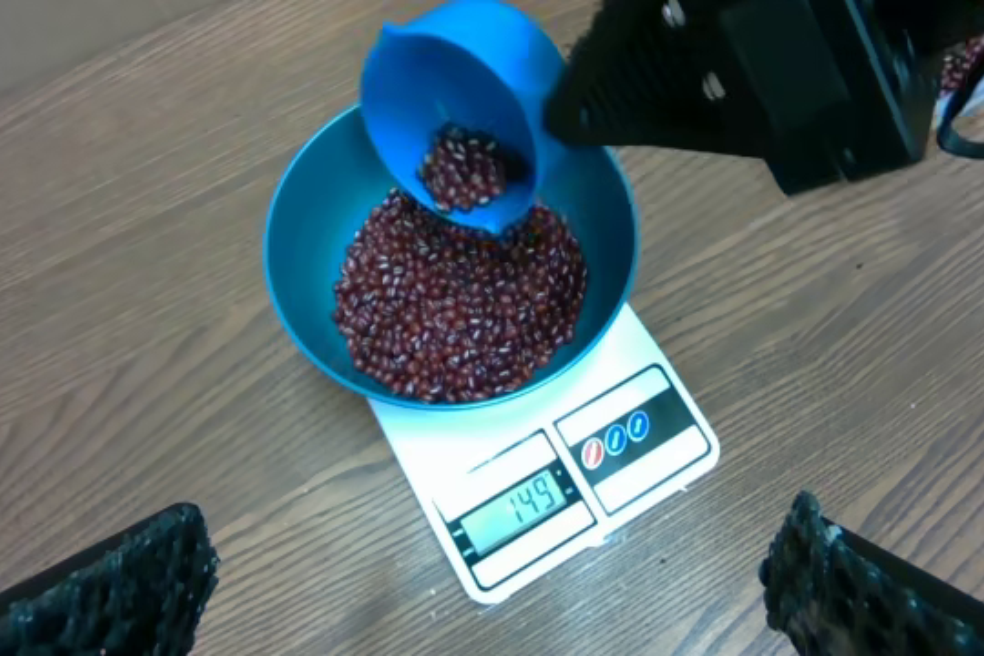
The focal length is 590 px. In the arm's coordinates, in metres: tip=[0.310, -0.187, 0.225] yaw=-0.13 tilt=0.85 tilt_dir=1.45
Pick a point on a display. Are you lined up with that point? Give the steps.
Display: at (518, 496)
Where the gripper would land, going straight down: (502, 565)
Gap right in the picture ~ 0.008 m
Gap up in the picture ~ 0.032 m
Picture right, in the arm's axes = (cos(yaw), sin(yaw)) = (cos(-0.13), sin(-0.13)) = (0.992, -0.130)
Picture up, in the arm's axes = (-sin(yaw), cos(yaw)) = (0.130, 0.992)
Move = gap right * picture right + gap up * picture up = 0.008 * (0.992, -0.130) + 0.032 * (0.130, 0.992) = (0.012, 0.031) m
New position = tip + move = (0.310, -0.187) + (0.012, 0.031) = (0.322, -0.156) m
Length of the move = sqrt(0.012**2 + 0.031**2) = 0.033 m
Lined up (within 0.02 m)? 0.033 >= 0.02, so no
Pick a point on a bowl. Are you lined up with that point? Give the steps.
Bowl: at (299, 272)
Where the gripper would land, going straight down: (502, 565)
Gap right in the picture ~ -0.098 m
Gap up in the picture ~ 0.129 m
Picture right, in the arm's axes = (cos(yaw), sin(yaw)) = (cos(-0.13), sin(-0.13)) = (0.992, -0.130)
Picture up, in the arm's axes = (-sin(yaw), cos(yaw)) = (0.130, 0.992)
Move = gap right * picture right + gap up * picture up = -0.098 * (0.992, -0.130) + 0.129 * (0.130, 0.992) = (-0.080, 0.141) m
New position = tip + move = (0.310, -0.187) + (-0.080, 0.141) = (0.230, -0.046) m
Length of the move = sqrt((-0.080)**2 + 0.141**2) = 0.162 m
Lined up (within 0.02 m)? 0.162 >= 0.02, so no
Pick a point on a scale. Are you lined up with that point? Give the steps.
Scale: at (655, 438)
Where the gripper would land, going straight down: (502, 565)
Gap right in the picture ~ 0.081 m
Gap up in the picture ~ 0.063 m
Picture right, in the arm's axes = (cos(yaw), sin(yaw)) = (cos(-0.13), sin(-0.13)) = (0.992, -0.130)
Picture up, in the arm's axes = (-sin(yaw), cos(yaw)) = (0.130, 0.992)
Move = gap right * picture right + gap up * picture up = 0.081 * (0.992, -0.130) + 0.063 * (0.130, 0.992) = (0.089, 0.052) m
New position = tip + move = (0.310, -0.187) + (0.089, 0.052) = (0.399, -0.135) m
Length of the move = sqrt(0.089**2 + 0.052**2) = 0.103 m
Lined up (within 0.02 m)? 0.103 >= 0.02, so no
